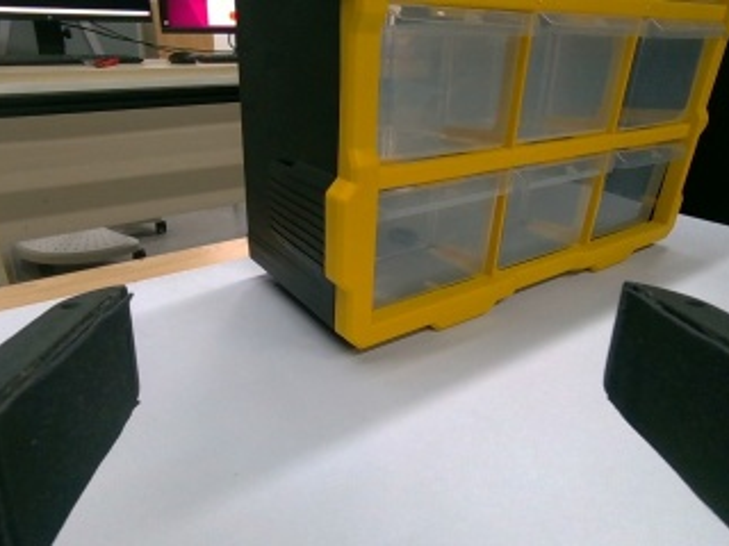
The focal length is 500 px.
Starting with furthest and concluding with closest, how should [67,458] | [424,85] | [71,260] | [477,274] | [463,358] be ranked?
[71,260] > [477,274] > [463,358] > [424,85] > [67,458]

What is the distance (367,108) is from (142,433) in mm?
204

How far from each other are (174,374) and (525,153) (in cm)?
27.2

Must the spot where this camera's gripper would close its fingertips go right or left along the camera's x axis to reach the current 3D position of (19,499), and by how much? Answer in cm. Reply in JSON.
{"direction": "left", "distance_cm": 4.1}

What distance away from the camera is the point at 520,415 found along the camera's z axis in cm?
27.8

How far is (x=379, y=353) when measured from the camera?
0.32 m

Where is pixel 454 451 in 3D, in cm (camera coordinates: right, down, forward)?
(4.4, 8.9, 25.0)

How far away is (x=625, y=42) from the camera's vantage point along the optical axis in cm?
37.7

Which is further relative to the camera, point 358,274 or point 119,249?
point 119,249

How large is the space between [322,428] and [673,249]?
16.92 inches

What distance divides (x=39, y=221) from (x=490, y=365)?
4.291ft

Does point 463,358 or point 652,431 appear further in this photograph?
point 463,358

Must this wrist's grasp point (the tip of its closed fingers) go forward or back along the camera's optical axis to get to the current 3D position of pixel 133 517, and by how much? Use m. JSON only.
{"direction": "forward", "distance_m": 0.087}

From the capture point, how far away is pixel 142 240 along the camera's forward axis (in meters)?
1.95

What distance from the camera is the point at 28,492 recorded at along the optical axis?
0.06m

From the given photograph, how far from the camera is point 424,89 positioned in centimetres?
28.5

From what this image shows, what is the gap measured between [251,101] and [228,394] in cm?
20.3

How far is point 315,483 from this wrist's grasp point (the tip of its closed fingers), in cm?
14.5

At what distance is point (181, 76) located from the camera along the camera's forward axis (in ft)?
4.12

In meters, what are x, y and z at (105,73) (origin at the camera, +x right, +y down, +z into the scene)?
(-0.640, -0.494, 1.162)

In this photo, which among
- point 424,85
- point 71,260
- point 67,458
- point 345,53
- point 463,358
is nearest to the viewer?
point 67,458

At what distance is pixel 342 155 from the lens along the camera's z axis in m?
0.26

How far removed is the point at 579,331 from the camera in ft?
1.19

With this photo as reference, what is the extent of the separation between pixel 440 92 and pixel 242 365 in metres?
0.20

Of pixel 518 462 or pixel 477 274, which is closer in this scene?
pixel 518 462

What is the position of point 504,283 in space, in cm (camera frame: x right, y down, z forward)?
(10.3, 0.8, 37.9)

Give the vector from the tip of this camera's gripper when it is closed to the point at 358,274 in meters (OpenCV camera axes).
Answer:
(-0.003, -0.007, 0.172)
